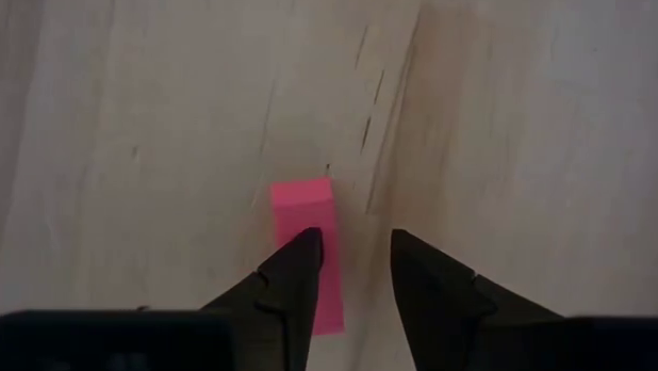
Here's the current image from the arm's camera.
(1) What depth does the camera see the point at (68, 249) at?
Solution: That's 9.4 centimeters.
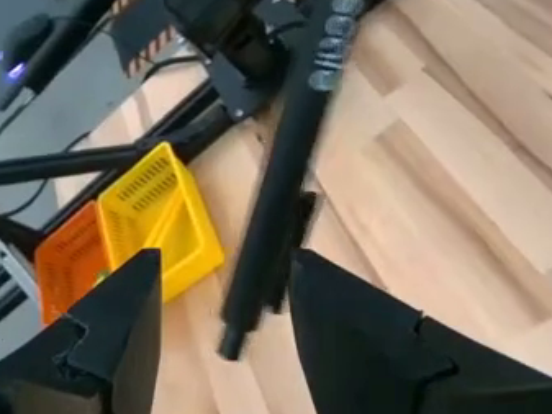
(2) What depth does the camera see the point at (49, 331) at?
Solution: That's 6.6 centimeters.
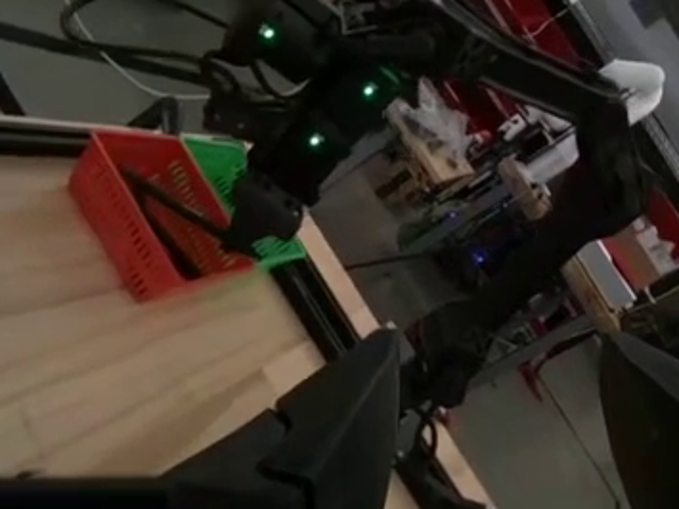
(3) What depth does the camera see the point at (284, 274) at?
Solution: That's 76.4 centimeters.
